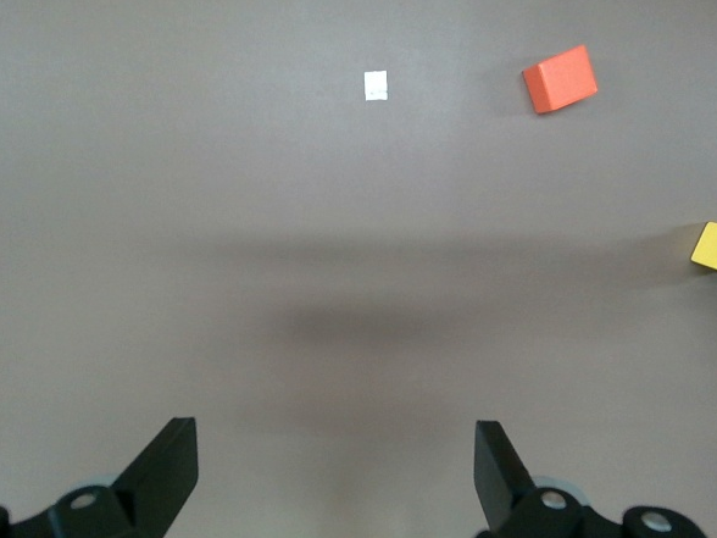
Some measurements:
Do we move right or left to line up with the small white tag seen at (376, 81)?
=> Right.
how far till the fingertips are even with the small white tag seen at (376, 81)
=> 37.5cm.
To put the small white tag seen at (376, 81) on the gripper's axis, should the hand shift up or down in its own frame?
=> Up.
